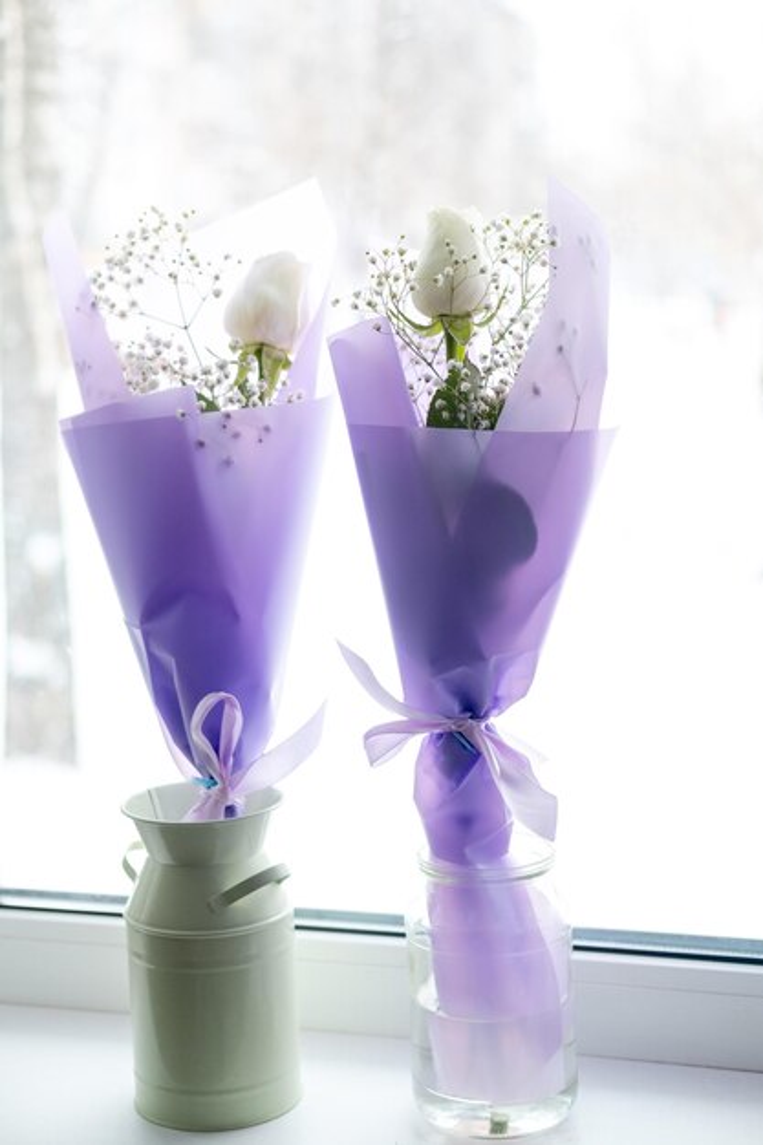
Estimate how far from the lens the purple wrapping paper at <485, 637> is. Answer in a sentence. Looking through the camera, the purple wrapping paper at <485, 637> is about 132.1 cm away.
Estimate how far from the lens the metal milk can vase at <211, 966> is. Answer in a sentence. Looking through the camera, the metal milk can vase at <211, 966> is about 136.3 cm away.
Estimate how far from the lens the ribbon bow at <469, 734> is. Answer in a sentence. Looking through the camera, the ribbon bow at <469, 734> is about 133.6 cm away.
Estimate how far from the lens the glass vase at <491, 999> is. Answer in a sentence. Looking through the camera, the glass vase at <491, 999> is about 133.1 cm away.
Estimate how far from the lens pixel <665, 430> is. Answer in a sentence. Looking through the camera, pixel <665, 430> is about 150.0 cm away.
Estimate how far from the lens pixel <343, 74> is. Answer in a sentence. Looking through the camera, pixel <343, 74> is about 155.4 cm away.
